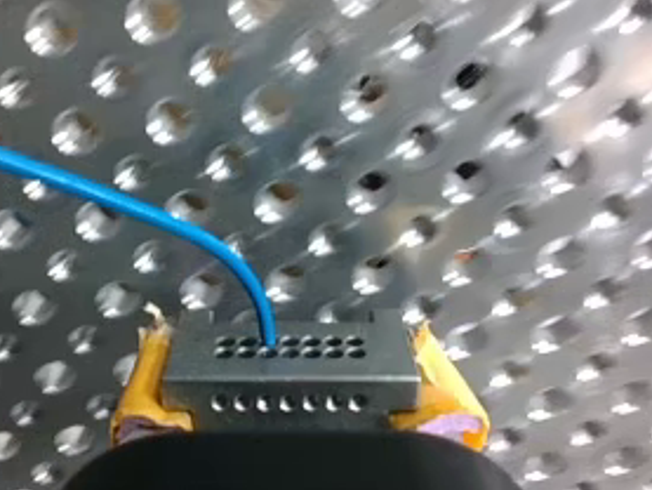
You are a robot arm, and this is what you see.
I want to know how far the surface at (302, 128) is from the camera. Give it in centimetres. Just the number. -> 14.6
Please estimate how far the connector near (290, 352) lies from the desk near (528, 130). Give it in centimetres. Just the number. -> 6.8
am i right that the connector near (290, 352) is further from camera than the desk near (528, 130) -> no
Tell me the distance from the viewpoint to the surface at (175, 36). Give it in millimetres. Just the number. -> 137
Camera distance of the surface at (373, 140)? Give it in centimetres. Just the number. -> 14.7
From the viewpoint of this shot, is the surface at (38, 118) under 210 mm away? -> yes
